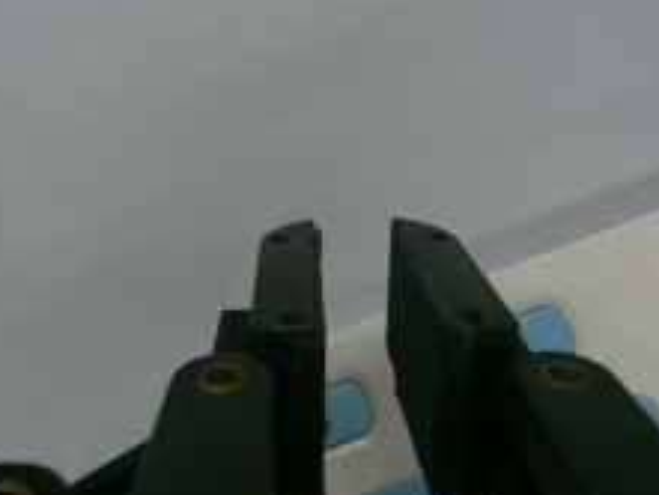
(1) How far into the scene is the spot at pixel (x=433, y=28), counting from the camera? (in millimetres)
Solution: Approximately 198 mm.
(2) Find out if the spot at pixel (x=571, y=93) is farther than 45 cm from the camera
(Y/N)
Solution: N.
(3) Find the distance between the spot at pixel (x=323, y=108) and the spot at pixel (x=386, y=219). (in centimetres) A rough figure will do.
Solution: Somewhere around 4 cm.
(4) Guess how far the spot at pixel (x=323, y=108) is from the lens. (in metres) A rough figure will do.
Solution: That's 0.19 m.
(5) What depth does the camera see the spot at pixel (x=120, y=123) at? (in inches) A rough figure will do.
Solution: Estimated at 8 in.
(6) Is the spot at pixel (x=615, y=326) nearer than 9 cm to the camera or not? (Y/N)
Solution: N.
